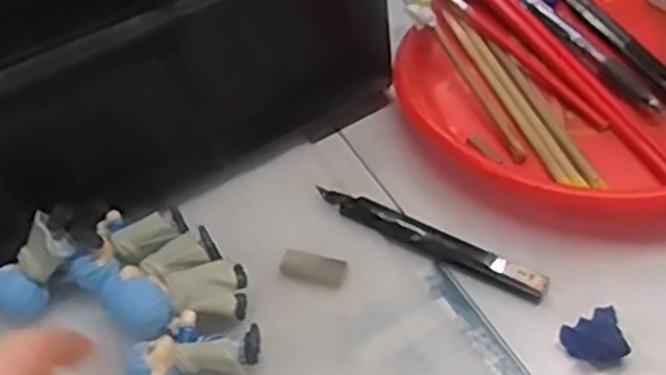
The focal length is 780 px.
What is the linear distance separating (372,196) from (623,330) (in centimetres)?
15.9

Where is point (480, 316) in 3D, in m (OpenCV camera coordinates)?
(0.078, 0.068, 0.400)

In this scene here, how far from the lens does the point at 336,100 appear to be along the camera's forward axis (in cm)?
48.2

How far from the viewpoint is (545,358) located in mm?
381

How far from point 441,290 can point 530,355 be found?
5.9cm

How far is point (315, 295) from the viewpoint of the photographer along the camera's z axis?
40.8cm

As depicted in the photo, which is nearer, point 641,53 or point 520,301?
point 520,301

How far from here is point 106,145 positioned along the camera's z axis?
0.438m

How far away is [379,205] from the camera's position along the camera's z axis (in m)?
0.444

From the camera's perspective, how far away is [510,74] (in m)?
0.489

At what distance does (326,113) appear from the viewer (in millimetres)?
484

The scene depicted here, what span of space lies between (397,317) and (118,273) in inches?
5.72

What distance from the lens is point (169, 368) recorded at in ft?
1.231

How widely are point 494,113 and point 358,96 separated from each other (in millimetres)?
84

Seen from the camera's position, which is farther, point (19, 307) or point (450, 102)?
point (450, 102)

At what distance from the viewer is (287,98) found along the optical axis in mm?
477

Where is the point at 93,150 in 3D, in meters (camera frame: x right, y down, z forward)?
(-0.126, -0.019, 0.436)

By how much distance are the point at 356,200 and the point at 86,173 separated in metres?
0.146

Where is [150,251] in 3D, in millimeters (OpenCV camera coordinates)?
(-94, 34, 419)

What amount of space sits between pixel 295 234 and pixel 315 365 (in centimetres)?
7.9
